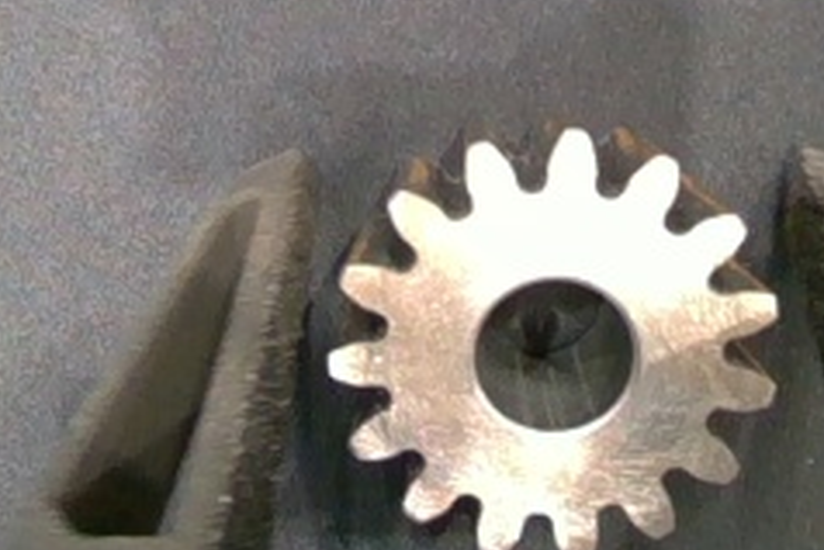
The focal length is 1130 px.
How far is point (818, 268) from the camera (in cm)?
11.0
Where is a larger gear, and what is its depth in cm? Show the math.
Position in the image: (569, 264)
Opposite edges: (540, 514), (572, 128)
Span in pixels = √((572 − 540)² + (514 − 128)²) = 387 px
True span ≈ 3.5 cm
Distance = focal length × true span ÷ span in pixels = 1130 × 3.5 ÷ 387 = 10.2 cm
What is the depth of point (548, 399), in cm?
10.9
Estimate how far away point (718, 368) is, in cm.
10.0
